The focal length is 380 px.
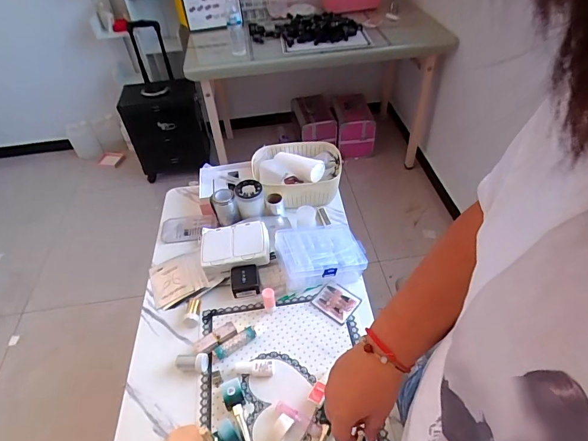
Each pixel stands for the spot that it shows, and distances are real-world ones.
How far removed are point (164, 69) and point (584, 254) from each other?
231.1cm

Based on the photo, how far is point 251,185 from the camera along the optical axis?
849 millimetres

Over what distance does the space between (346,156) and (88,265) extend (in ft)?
4.670

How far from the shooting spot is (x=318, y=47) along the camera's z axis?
1.603 m

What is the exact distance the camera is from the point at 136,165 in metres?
2.285

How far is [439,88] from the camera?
1.703 meters

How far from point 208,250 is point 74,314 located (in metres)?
1.236

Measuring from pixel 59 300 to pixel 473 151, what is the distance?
80.29 inches

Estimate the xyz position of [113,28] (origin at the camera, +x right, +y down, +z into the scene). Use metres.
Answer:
(-0.965, -1.029, 2.032)

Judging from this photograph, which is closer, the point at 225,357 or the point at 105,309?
the point at 225,357

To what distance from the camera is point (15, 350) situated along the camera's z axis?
5.110ft

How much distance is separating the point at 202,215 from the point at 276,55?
0.977 metres

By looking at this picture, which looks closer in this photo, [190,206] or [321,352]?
[321,352]

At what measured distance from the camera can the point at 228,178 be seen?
3.035ft

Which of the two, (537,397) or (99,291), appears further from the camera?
(99,291)

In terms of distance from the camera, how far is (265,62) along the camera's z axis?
159.4 centimetres

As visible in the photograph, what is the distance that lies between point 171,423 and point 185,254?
0.341 meters

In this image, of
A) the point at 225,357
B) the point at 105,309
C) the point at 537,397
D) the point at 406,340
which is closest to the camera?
the point at 537,397

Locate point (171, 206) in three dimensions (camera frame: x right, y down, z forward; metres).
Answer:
(-0.304, -0.034, 0.944)

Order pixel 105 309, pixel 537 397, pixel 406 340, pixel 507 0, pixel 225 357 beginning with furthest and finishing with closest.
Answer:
pixel 105 309
pixel 507 0
pixel 225 357
pixel 406 340
pixel 537 397

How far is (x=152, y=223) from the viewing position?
197.4 cm

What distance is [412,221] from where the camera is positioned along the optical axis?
1.877 m

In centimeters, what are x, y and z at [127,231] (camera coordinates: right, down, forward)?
(-82.5, 5.6, 188.0)
